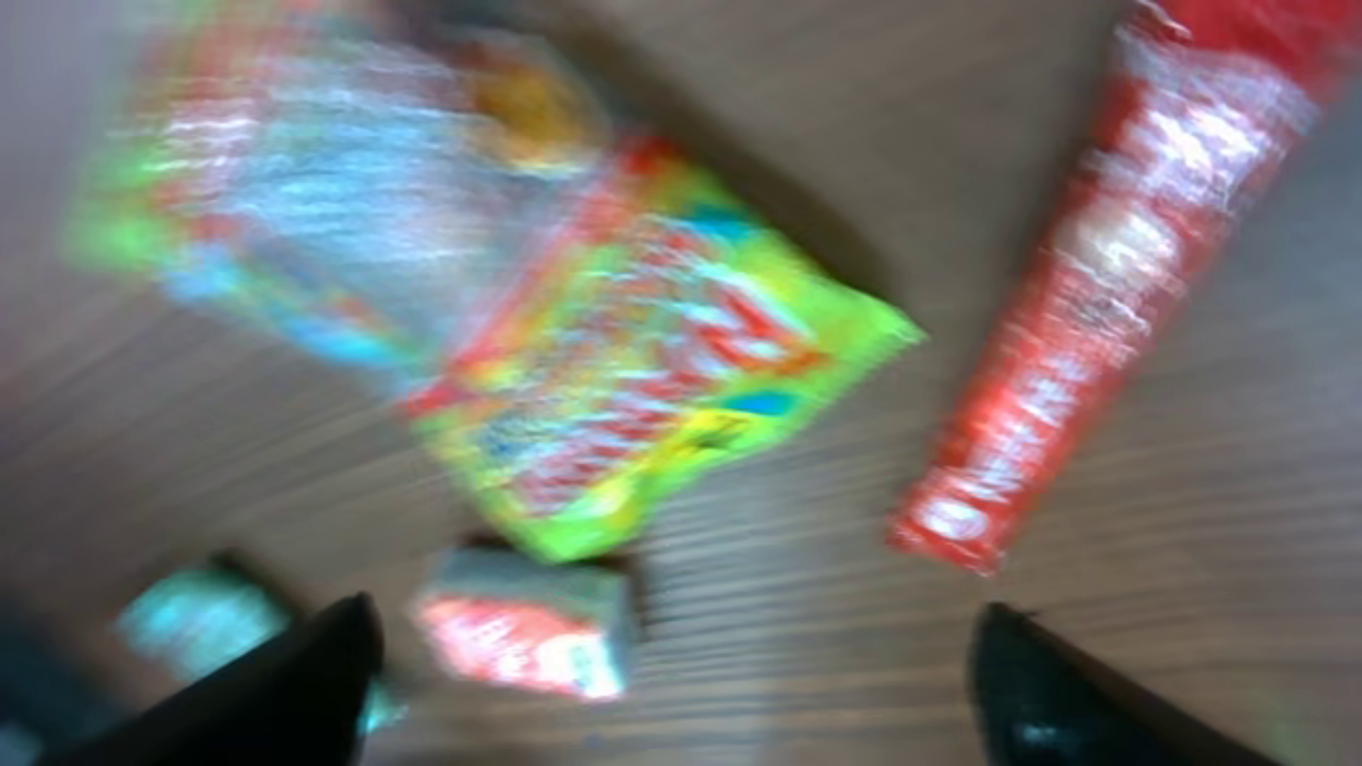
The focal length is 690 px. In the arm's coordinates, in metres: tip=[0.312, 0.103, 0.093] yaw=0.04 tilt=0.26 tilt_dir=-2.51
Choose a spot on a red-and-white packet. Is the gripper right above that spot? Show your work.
Red-and-white packet: pixel (1226, 73)
Going straight down, the gripper lands at: (753, 338)
Error right in the image ≈ 0.081 m
Error up in the image ≈ 0.061 m
Image right, in the arm's axes = (cos(yaw), sin(yaw)) = (cos(0.04), sin(0.04)) = (0.999, 0.040)
Image up, in the arm's axes = (-sin(yaw), cos(yaw)) = (-0.040, 0.999)
Move = error right × image right + error up × image up = 0.081 × (0.999, 0.040) + 0.061 × (-0.040, 0.999) = (0.078, 0.064) m
Target = tip + move = (0.312, 0.103) + (0.078, 0.064) = (0.390, 0.167) m
Distance to move = √(0.078² + 0.064²) = 0.101 m
Lined up (within 0.02 m)? 0.101 ≥ 0.02, so no
